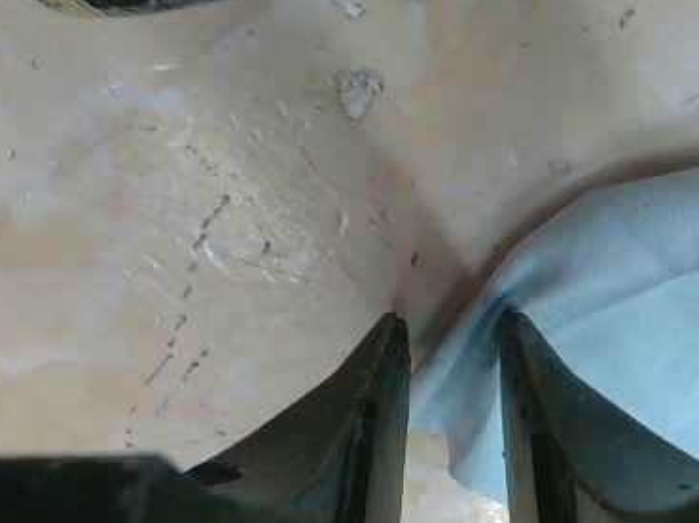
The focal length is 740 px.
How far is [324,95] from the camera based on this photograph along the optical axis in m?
0.13

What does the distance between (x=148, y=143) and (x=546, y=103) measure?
0.07 metres

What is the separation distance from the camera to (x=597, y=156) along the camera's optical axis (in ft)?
0.43

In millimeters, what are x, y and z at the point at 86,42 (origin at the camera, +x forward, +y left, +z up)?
(133, 45, 38)

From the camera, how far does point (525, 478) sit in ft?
0.31

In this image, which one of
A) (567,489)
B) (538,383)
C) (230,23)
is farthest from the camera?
(230,23)

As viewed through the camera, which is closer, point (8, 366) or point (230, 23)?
point (230, 23)

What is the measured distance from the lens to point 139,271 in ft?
0.50

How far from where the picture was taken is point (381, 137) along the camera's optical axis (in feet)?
0.44

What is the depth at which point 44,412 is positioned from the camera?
17.3 centimetres

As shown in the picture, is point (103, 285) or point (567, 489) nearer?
point (567, 489)

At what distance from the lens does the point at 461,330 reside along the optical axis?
0.15 m

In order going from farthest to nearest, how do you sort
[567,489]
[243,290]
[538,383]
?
[243,290] > [538,383] > [567,489]

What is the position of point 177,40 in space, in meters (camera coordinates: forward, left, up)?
(0.131, 0.029, 0.038)

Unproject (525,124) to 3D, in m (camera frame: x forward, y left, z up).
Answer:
(0.129, -0.032, 0.025)

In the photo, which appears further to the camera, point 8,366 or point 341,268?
point 8,366

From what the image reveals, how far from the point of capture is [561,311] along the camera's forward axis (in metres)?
0.14

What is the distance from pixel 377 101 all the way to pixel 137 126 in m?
0.04

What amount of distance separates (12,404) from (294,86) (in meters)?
0.10

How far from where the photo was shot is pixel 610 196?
13.2cm

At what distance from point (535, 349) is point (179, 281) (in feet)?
0.24

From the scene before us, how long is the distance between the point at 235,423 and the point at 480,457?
0.178 ft

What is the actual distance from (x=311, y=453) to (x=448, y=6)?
0.08 meters
